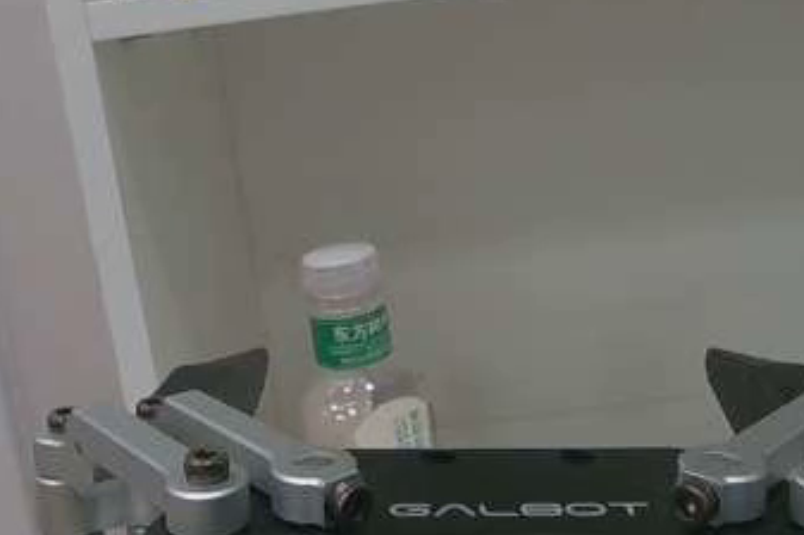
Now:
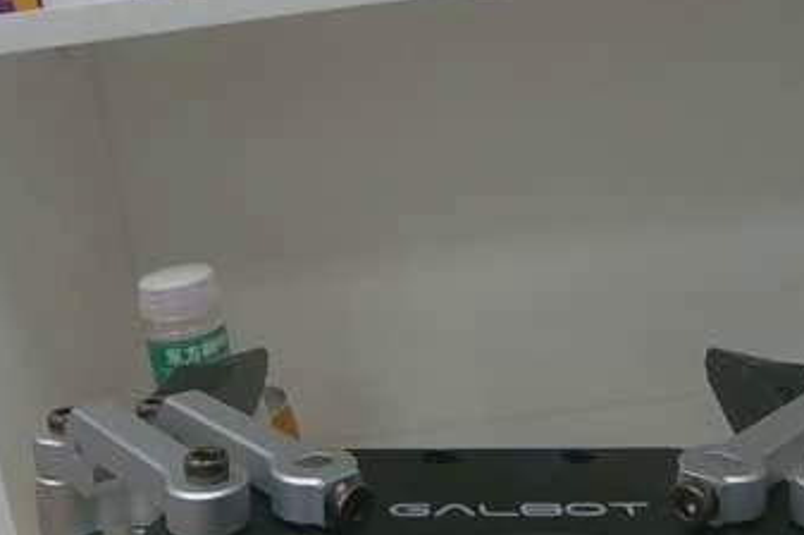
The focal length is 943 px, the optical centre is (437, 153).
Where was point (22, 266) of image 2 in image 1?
[175, 245]
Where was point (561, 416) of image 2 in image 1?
[676, 402]
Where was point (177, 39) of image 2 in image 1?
[300, 23]
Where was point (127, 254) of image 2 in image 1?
[246, 238]
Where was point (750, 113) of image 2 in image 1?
out of view
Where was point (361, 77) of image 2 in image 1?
[482, 62]
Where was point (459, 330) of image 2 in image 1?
[574, 316]
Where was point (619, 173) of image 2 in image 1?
[737, 158]
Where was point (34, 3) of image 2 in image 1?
out of view
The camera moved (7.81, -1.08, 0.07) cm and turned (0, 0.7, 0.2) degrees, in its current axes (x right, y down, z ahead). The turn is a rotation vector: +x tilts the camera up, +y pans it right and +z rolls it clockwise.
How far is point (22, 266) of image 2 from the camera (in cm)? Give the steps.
Match in image 1: (175, 245)
Lens distortion: small
Without the rotation = (175, 245) rotated by (0, -0.7, -0.2) degrees = (163, 246)
Shift in x = 163 - 22 = 141 px
Pixels from centre = 163 - 437 = -274 px
Depth = (focal length · move right - pixels from centre · move ahead) / shift = (943 · 7.81 - (-274) · 0.07) / 141 = (7364.83 - (-19.18)) / 141 = 7384.01 / 141 = 52.4 cm
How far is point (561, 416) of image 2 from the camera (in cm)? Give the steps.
Match in image 1: (676, 402)
Lens distortion: small
Without the rotation = (676, 402) rotated by (0, -0.7, -0.2) degrees = (665, 400)
Shift in x = 665 - 561 = 104 px
Pixels from centre = 665 - 437 = 228 px
Depth = (focal length · move right - pixels from centre · move ahead) / shift = (943 · 7.81 - 228 · 0.07) / 104 = (7364.83 - 15.96) / 104 = 7348.87 / 104 = 70.7 cm
